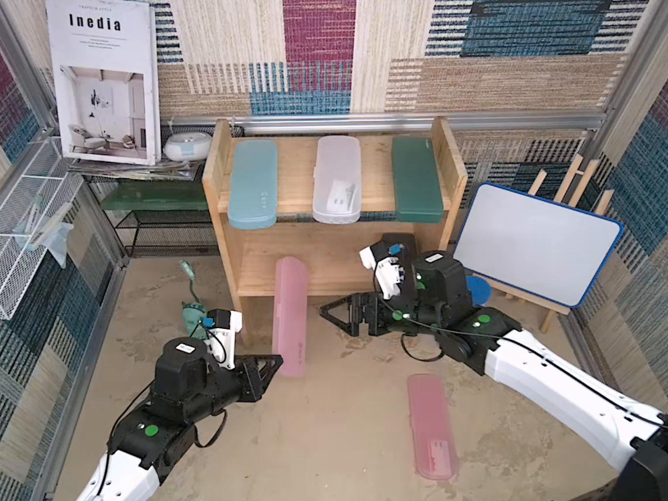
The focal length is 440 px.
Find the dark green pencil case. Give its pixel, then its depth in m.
(418, 198), 0.699 m
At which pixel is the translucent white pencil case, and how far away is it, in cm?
(336, 184), 70.4 cm
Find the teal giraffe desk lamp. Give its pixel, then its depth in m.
(187, 270), 0.872 m
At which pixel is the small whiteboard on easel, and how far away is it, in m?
(547, 255), 0.929 m
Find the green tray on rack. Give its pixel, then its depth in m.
(129, 195), 1.004 m
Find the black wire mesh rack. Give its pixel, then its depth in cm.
(144, 231), 120.6 cm
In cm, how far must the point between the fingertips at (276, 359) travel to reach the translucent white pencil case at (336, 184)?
30.8
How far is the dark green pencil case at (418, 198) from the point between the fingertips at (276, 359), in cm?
35.3
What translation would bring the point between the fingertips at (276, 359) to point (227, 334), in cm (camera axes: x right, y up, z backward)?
-7.0, 5.0, 7.0
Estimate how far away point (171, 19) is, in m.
0.806
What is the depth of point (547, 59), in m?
0.877
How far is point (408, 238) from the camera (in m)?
0.925
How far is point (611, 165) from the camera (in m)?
0.979
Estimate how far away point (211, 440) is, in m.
0.651
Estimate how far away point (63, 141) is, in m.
0.828
